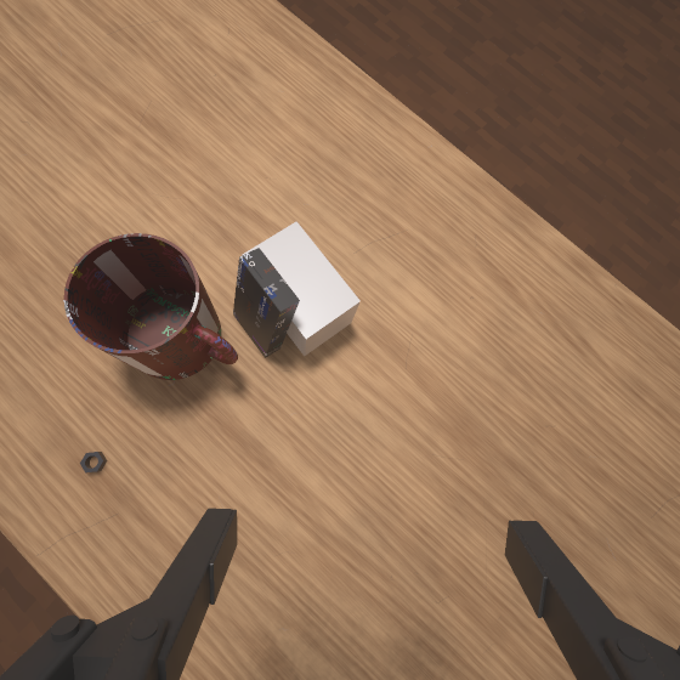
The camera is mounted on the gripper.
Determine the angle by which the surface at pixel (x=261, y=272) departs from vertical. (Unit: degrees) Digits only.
78
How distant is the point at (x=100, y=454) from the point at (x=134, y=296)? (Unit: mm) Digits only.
138
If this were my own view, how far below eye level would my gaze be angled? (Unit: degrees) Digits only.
73
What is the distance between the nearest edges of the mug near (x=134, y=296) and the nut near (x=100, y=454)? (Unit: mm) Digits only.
74
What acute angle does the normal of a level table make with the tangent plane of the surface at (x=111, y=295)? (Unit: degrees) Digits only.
1
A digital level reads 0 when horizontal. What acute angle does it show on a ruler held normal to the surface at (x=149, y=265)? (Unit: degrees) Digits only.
1
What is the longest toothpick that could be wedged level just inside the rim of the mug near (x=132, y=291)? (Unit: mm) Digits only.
85
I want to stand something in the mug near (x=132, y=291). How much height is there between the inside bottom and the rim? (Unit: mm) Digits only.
107
